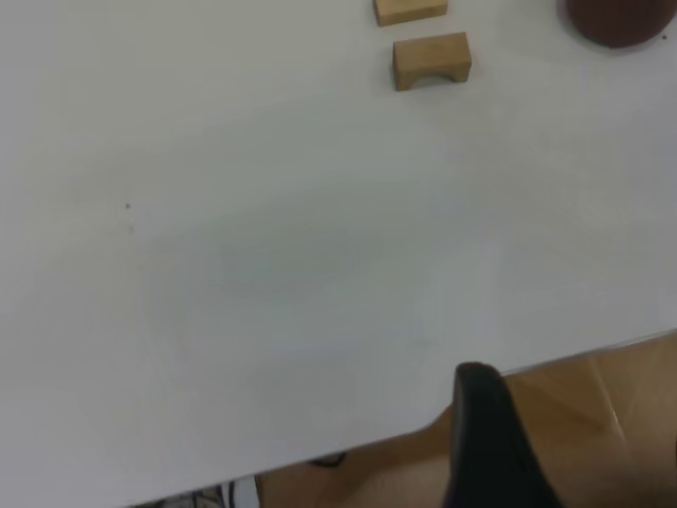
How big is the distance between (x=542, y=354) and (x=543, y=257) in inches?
3.02

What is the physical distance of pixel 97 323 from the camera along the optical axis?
50.8cm

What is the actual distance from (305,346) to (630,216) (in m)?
0.275

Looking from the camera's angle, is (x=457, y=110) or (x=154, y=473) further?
(x=457, y=110)

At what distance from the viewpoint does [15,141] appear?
0.571m

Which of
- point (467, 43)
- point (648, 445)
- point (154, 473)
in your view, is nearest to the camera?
point (154, 473)

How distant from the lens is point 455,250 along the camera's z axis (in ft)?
1.682

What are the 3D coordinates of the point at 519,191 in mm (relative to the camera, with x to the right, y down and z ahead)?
(141, -58, 527)

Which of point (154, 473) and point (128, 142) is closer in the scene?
point (154, 473)

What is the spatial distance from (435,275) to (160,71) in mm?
311

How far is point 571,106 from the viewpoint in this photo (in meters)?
0.552

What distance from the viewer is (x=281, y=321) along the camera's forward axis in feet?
1.641

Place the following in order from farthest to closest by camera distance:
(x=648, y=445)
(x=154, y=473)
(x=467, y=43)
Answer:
(x=648, y=445), (x=467, y=43), (x=154, y=473)

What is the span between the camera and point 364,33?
0.591 meters

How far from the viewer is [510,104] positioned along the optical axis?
0.556 meters

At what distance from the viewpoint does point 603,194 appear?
1.715ft

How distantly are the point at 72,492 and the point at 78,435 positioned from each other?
3.9 cm

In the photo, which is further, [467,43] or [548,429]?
[548,429]

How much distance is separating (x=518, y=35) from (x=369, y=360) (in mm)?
322

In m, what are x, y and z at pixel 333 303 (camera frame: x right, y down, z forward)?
(-0.009, 0.032, 0.503)

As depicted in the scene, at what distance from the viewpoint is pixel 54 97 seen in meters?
0.585

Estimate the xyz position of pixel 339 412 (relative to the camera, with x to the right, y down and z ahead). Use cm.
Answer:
(-0.5, 11.0, 47.3)

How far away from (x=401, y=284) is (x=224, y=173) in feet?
0.585
